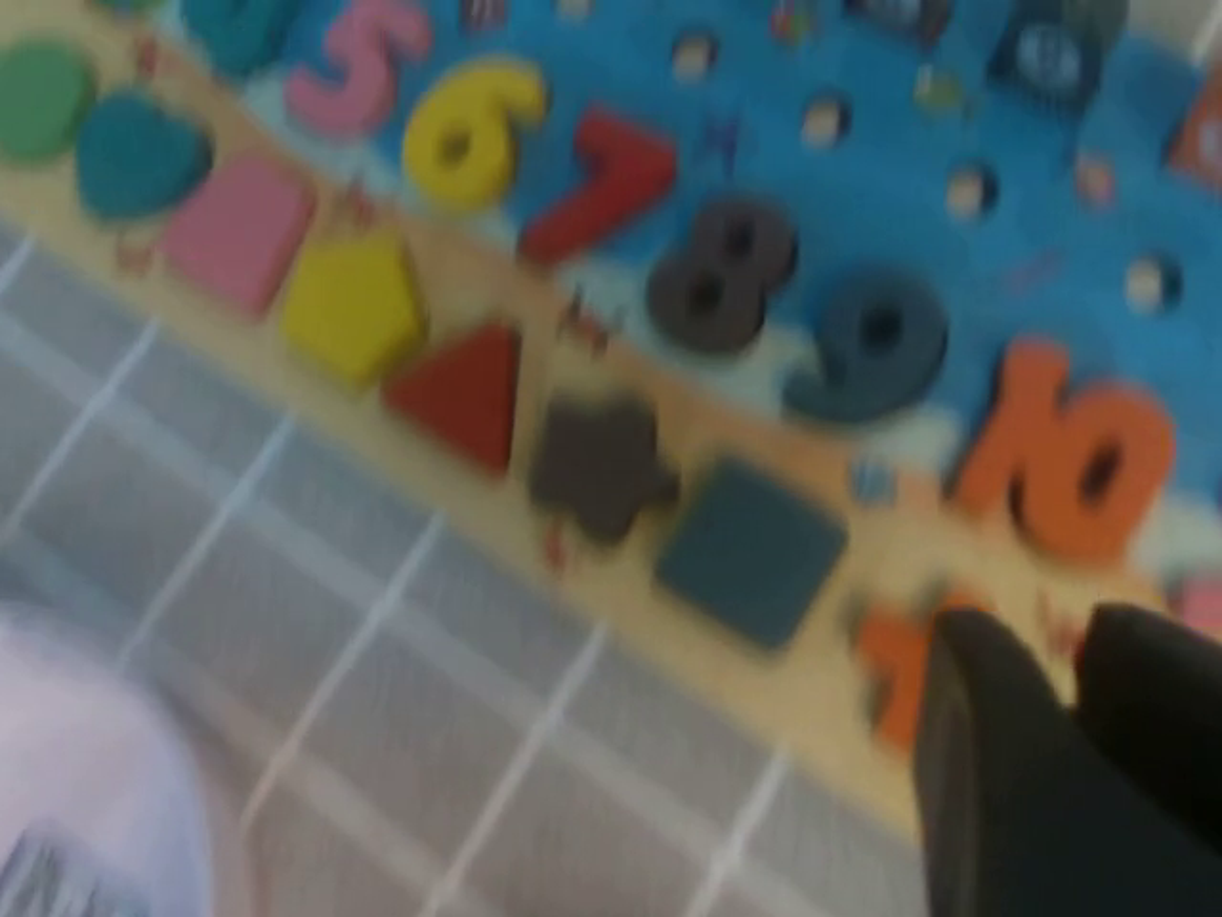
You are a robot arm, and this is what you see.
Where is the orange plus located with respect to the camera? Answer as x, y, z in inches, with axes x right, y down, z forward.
(2.5, 1.6, 9.8)
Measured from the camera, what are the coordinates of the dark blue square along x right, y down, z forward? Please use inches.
(1.4, 0.7, 10.4)
